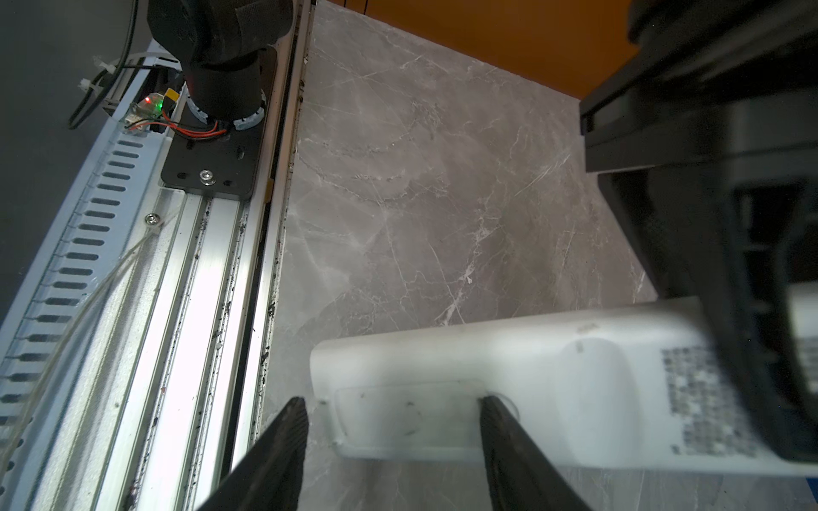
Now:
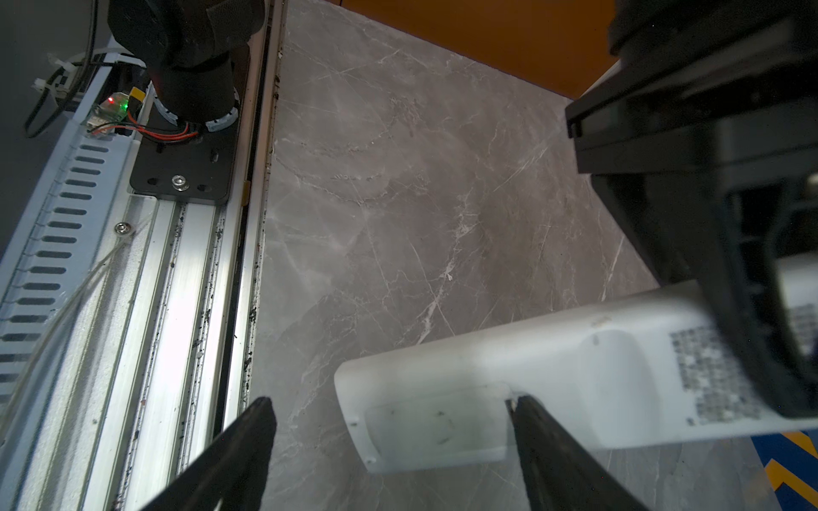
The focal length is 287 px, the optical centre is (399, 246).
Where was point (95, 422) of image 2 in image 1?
[117, 405]
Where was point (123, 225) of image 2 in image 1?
[153, 216]
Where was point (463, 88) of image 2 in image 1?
[484, 93]
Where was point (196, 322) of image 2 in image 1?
[217, 314]
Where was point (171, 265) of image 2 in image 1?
[196, 256]
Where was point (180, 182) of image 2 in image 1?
[208, 176]
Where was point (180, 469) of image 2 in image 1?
[198, 460]
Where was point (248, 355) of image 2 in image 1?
[265, 350]
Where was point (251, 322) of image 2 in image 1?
[269, 317]
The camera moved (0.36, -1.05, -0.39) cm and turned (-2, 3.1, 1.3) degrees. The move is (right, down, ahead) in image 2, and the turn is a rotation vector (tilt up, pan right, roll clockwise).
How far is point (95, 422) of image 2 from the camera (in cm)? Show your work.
Match in image 1: (117, 405)
Lens distortion: small, but non-square pixels can throw off triangulation
Depth ≈ 18.2 cm
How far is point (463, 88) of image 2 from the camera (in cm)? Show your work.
Match in image 1: (484, 93)
Lens distortion: small, but non-square pixels can throw off triangulation
Depth ≈ 48.4 cm
